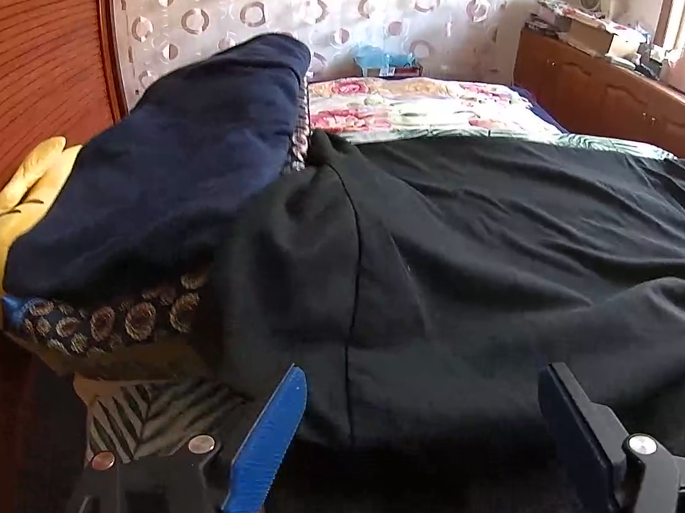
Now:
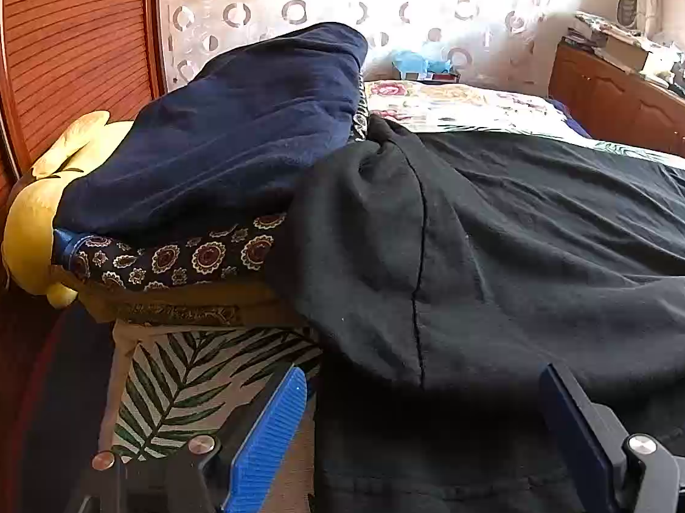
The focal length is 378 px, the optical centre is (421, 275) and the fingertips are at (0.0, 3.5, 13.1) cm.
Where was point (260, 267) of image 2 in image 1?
[188, 330]
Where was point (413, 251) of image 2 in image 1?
[346, 294]
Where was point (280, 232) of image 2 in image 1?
[205, 291]
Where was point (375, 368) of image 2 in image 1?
[302, 433]
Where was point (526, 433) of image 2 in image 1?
[479, 479]
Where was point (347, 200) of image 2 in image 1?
[269, 250]
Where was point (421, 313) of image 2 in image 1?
[355, 362]
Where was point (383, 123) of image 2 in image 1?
[326, 140]
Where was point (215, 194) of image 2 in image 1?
[142, 253]
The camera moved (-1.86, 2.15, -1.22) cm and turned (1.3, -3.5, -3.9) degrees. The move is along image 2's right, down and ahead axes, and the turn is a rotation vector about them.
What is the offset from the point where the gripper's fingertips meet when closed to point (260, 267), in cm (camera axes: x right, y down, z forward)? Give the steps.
In image 1: (188, 330)
Lens distortion: too large to triangulate
Estimated depth ≈ 14.5 cm
Right of the camera ≈ -6.6 cm
Down from the camera ≈ -0.4 cm
From the fingertips = (right, down, depth) - fingertips = (-6.6, -0.4, 14.5) - (0.0, 3.5, 13.1) = (-6.6, -3.9, 1.4) cm
Would the fingertips close on that exact spot? no
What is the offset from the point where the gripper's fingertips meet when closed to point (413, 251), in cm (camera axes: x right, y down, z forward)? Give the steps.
In image 1: (346, 294)
Lens distortion: small
Corrected for the turn = (346, 294) rotated by (-1.3, 3.5, 3.9) degrees = (368, 298)
Parallax in y = 298 - 251 = 47 px
Pixels from centre = 298 - 275 = 23 px
Depth = (focal length × move down - pixels from centre × move ahead) / parallax = (378 × 2.15 - 23 × (-1.22)) / 47 = (812.7 - (-28.06)) / 47 = 840.76 / 47 = 17.9 cm
Right of the camera = (x - centre x) × depth / focal length = (413 - 421) × 17.9 / 378 = -0.4 cm
Down from the camera = (y - centre y) × depth / focal length = (251 - 275) × 17.9 / 378 = -1.1 cm
From the fingertips = (right, down, depth) - fingertips = (-0.4, -1.1, 17.9) - (0.0, 3.5, 13.1) = (-0.4, -4.6, 4.8) cm
Would the fingertips close on that exact spot? no
